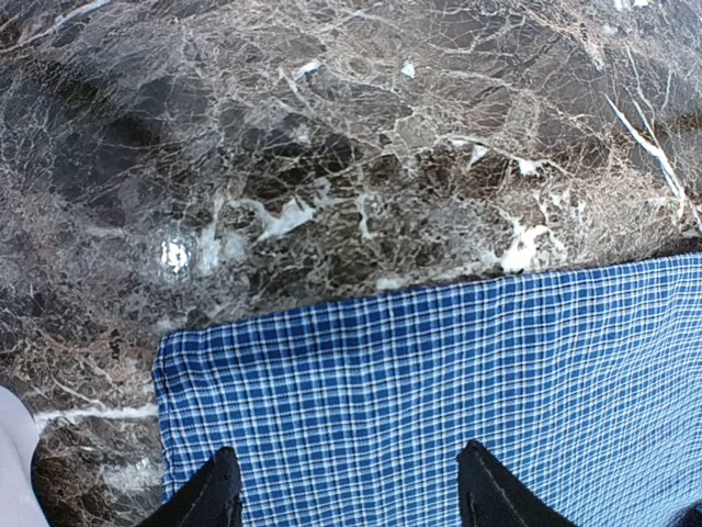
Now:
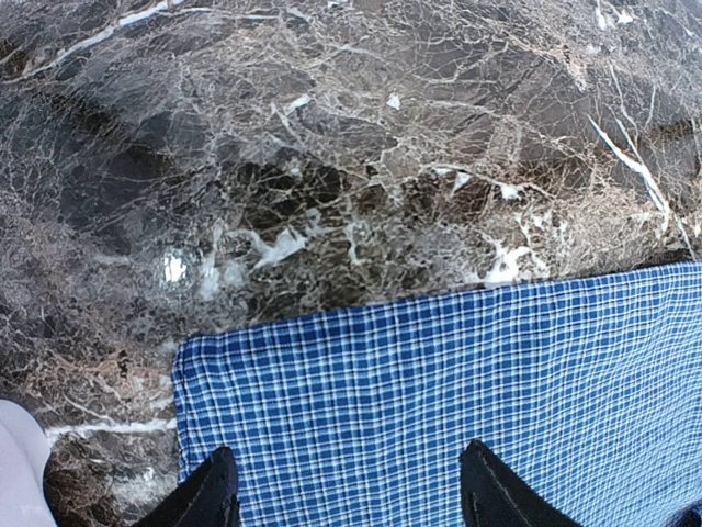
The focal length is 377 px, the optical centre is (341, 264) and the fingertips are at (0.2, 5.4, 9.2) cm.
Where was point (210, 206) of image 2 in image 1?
[211, 174]
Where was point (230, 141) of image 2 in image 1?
[235, 106]
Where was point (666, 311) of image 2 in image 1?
[674, 304]
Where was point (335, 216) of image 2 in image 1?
[345, 186]
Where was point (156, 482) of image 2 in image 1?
[149, 472]
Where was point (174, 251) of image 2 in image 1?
[172, 223]
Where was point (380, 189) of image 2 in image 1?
[393, 159]
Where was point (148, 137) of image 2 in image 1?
[147, 103]
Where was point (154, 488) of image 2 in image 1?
[147, 477]
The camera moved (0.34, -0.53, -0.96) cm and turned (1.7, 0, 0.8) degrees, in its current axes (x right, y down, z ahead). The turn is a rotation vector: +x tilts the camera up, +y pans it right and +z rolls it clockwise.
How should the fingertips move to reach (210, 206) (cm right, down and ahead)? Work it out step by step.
In image 1: (211, 174)
Lens distortion: too large to triangulate
Depth: about 13.2 cm
Right of the camera: about -4.8 cm
Down from the camera: about -2.1 cm
From the fingertips = (right, down, depth) - fingertips = (-4.8, -2.1, 13.2) - (0.2, 5.4, 9.2) = (-5.0, -7.5, 4.0) cm
Would closing now pinch that exact spot? no
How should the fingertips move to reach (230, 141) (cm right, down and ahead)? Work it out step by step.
In image 1: (235, 106)
Lens distortion: too large to triangulate
Depth: about 13.2 cm
Right of the camera: about -4.1 cm
Down from the camera: about -4.6 cm
From the fingertips = (right, down, depth) - fingertips = (-4.1, -4.6, 13.2) - (0.2, 5.4, 9.2) = (-4.3, -10.0, 4.0) cm
Would closing now pinch that exact spot? no
